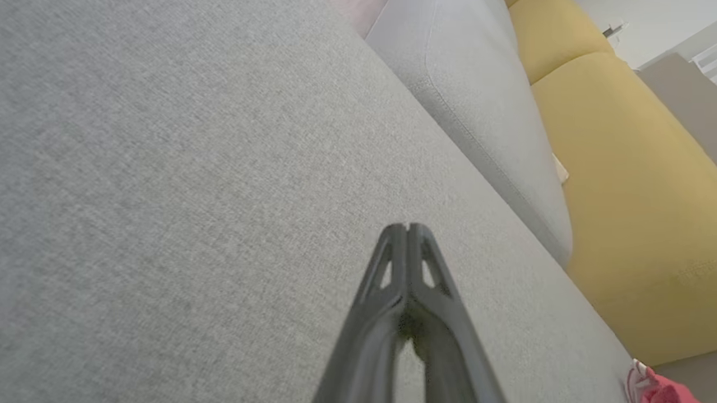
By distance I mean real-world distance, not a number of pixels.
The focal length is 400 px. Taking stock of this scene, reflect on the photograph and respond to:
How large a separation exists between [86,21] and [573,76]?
1.611 metres

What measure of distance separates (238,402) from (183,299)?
0.141ft

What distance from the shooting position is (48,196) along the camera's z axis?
140mm

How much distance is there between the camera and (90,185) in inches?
5.91

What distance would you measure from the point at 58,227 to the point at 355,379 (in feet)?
0.408

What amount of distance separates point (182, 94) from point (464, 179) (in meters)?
0.283

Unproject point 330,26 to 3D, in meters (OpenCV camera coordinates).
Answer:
(-0.024, -0.155, 0.359)

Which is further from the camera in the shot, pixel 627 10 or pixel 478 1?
pixel 627 10

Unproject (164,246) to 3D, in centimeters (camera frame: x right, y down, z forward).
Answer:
(-7.2, 1.7, 15.8)

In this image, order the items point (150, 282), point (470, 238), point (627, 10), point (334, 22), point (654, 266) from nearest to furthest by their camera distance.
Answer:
point (150, 282) < point (470, 238) < point (334, 22) < point (654, 266) < point (627, 10)

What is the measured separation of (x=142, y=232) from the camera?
155 millimetres

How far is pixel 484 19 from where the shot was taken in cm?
112.5

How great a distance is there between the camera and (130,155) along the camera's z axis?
165mm

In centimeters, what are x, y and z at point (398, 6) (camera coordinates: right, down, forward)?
(10.7, -51.9, 106.0)

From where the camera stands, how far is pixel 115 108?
170 mm

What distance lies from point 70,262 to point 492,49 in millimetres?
1027

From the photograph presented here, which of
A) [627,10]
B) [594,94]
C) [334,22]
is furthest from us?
[627,10]

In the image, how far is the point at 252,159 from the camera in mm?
207

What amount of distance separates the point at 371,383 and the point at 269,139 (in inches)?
7.00

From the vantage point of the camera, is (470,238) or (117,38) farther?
(470,238)

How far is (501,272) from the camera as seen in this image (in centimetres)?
34.8

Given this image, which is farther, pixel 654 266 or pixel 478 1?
pixel 478 1

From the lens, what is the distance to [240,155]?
20.3 centimetres
